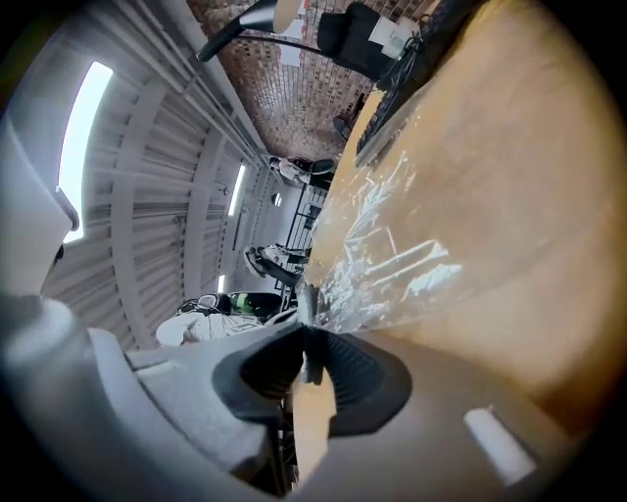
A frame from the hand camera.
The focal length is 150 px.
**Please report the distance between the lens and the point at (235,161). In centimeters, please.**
338.8

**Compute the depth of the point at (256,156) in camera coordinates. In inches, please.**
148.4

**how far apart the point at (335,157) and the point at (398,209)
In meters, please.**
3.752

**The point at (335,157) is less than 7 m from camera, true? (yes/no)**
Yes.

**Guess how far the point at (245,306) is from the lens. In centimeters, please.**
104.1

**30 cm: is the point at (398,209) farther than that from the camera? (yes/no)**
No.

